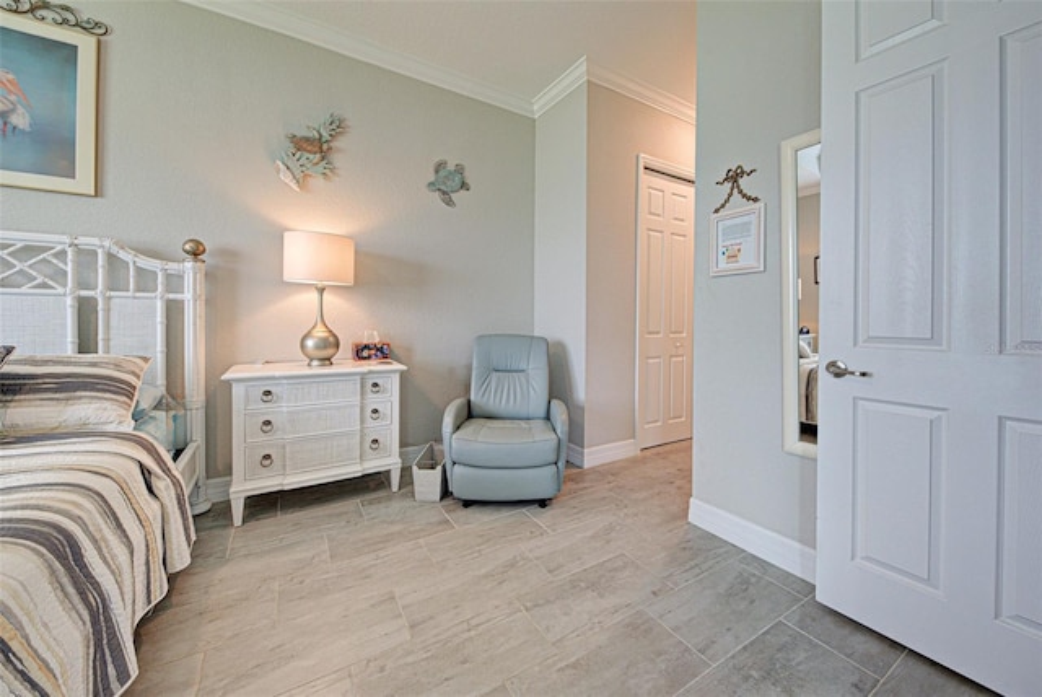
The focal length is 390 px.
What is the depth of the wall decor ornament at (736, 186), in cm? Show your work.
Edge pixels: (756, 169), (712, 213)
Real span ≈ 29.5 cm
Apparent span = sqrt((756 - 712)^2 + (213 - 169)^2) = 62 px
Distance from the camera = focal length * real span / apparent span = 390 * 29.5 / 62 = 185.6 cm
